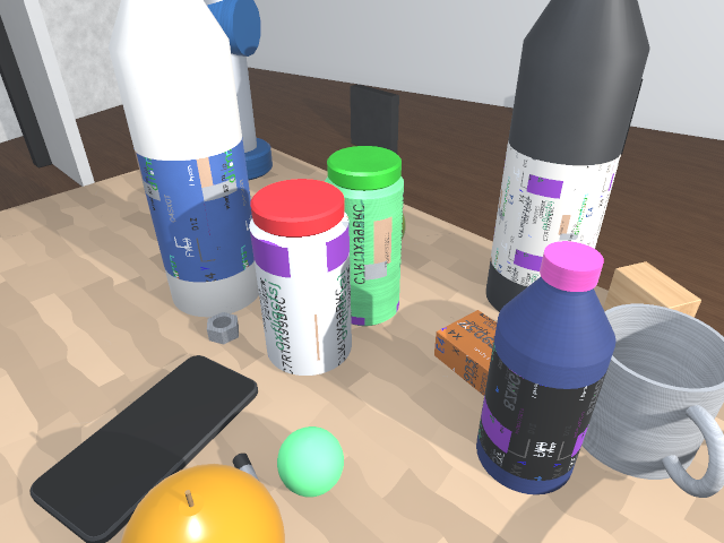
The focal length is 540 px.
Query: Check: the jar seen at (371,227) nearer than 23 centimetres to camera?
Result: No.
Query: Estimate depth: the phone seen at (141,448). (in centimeters) Digits only.
Result: 37.0
Query: Camera distance of the mug seen at (655,413) (centimeters)? Digits only.
Result: 32.6
Query: What's the distance from my viewpoint to the point at (498,172) (centimeters)? Digits only.
Result: 244.8
Query: Calculate the distance from the nut seen at (223,328) to the mug seen at (655,413). (in centimeters) Digits only.
Result: 33.3
Query: how far away is the nut seen at (223,328) from the camera in this shot
(in centimeters) Digits only.
Result: 46.8
